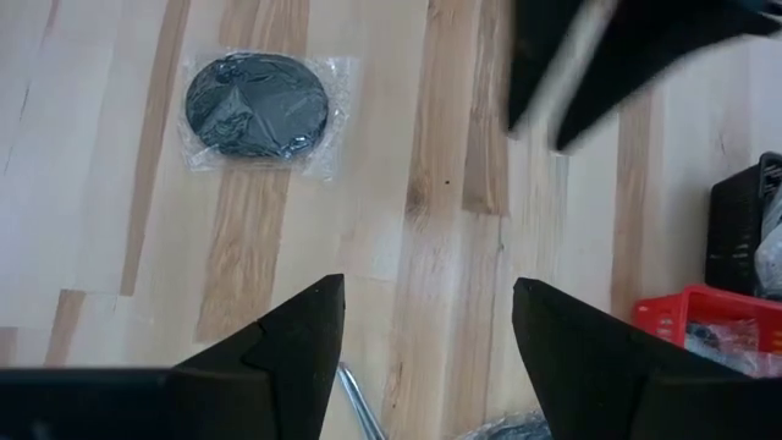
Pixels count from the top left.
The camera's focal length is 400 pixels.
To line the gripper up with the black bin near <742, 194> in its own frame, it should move 0.259 metres right and 0.032 metres down.
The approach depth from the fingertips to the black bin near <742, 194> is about 0.197 metres.
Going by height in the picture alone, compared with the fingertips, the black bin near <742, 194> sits higher.
